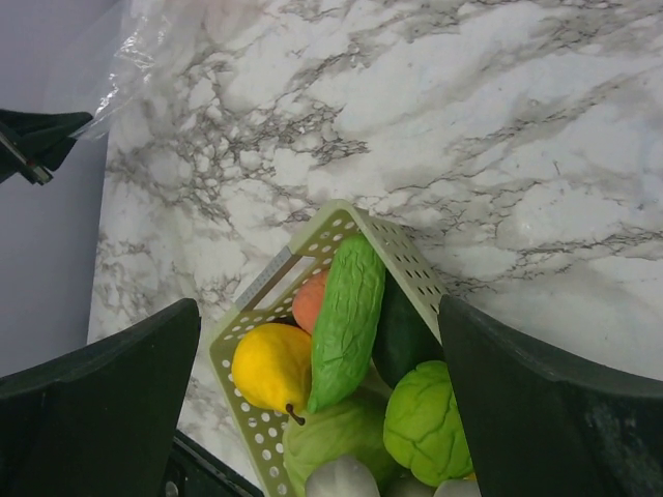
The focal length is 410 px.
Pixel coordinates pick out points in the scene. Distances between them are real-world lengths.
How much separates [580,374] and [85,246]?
2.780 feet

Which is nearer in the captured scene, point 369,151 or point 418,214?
point 418,214

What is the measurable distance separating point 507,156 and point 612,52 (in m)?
0.090

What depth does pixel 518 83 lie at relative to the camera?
302 mm

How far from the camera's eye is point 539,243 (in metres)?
0.289

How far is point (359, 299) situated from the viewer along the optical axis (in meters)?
0.281

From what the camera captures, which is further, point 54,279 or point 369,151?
point 54,279

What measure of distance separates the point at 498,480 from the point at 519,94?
0.285 m

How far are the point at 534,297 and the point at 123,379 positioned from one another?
0.275 metres

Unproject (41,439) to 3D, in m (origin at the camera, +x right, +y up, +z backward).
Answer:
(-0.049, -0.032, -0.067)

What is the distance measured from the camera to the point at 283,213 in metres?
0.443

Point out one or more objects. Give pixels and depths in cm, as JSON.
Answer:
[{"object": "basket", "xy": [409, 271], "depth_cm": 28.8}]

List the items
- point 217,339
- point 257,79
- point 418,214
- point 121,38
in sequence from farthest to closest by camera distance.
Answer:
point 121,38, point 257,79, point 217,339, point 418,214

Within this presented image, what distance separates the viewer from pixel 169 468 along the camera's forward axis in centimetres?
55.0

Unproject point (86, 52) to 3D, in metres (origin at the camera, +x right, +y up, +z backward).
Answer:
(-0.437, 0.350, -0.709)

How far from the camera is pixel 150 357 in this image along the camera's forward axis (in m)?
0.107

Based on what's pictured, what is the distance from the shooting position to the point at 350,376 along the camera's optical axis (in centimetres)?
27.1

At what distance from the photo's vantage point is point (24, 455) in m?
0.064
